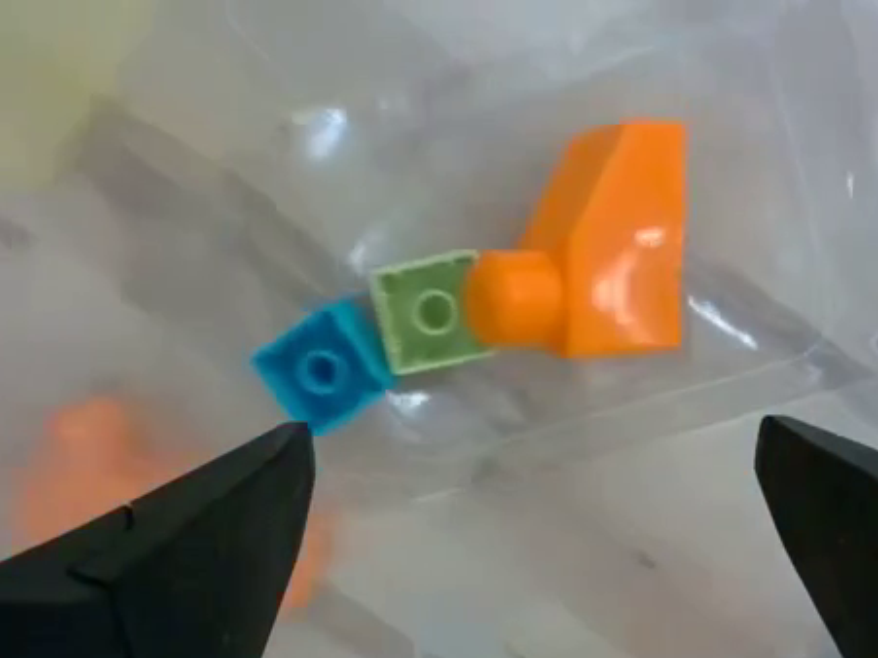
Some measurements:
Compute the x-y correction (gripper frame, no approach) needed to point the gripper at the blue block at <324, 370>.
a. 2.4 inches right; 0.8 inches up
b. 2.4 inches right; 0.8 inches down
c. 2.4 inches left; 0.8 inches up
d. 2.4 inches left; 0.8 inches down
d.
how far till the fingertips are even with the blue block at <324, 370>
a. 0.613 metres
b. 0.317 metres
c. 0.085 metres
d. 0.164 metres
c.
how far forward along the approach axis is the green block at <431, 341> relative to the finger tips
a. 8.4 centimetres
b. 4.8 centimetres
a.
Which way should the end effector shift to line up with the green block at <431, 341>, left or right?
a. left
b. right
a.
